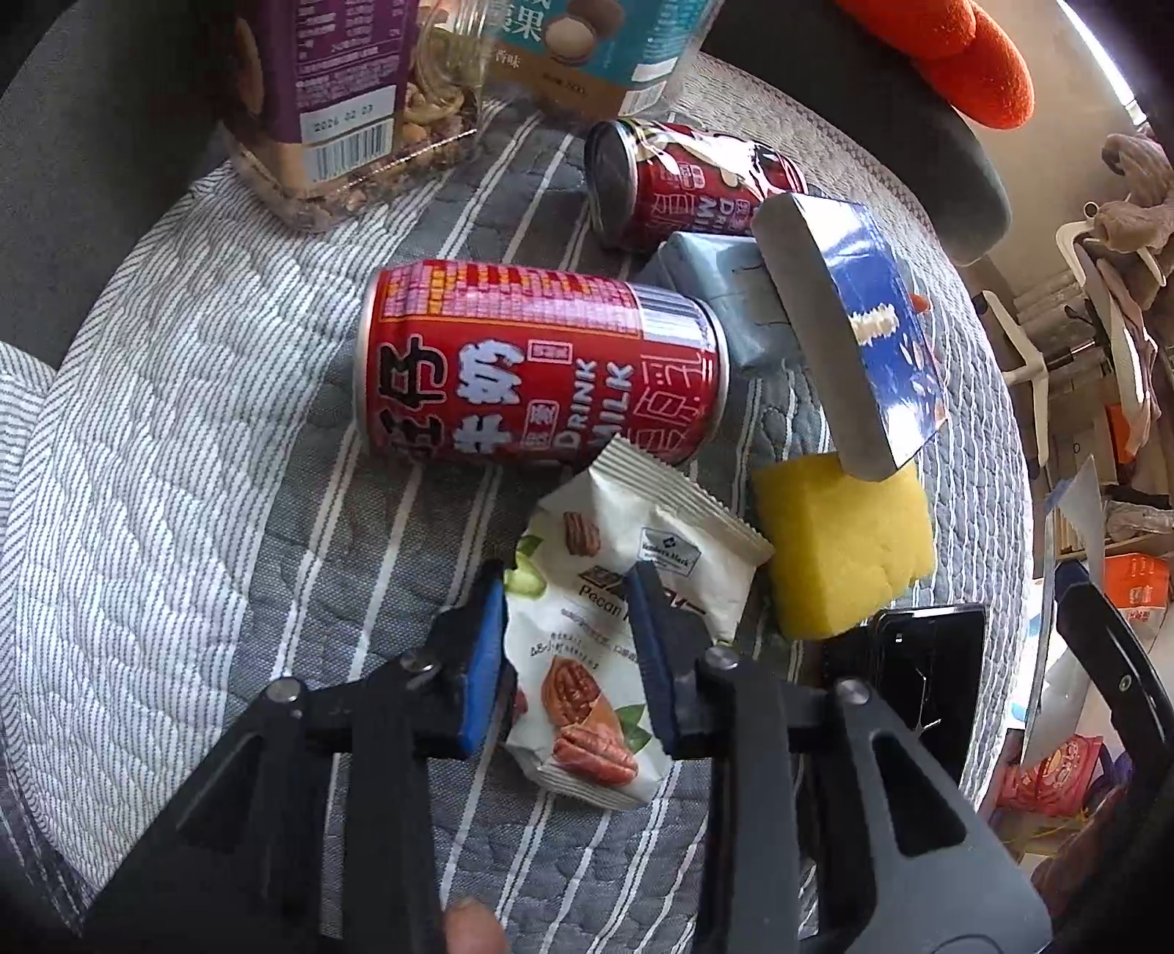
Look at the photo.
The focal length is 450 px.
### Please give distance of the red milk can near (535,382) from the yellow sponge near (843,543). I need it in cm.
Roughly 11.0 centimeters.

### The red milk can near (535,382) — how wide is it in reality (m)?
Roughly 0.046 meters.

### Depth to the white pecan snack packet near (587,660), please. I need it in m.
Roughly 0.105 meters.

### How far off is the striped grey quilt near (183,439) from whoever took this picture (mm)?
Roughly 103 millimeters.

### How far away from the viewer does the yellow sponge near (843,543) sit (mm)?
Roughly 125 millimeters.

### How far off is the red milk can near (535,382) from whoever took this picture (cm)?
Roughly 9.2 centimeters.

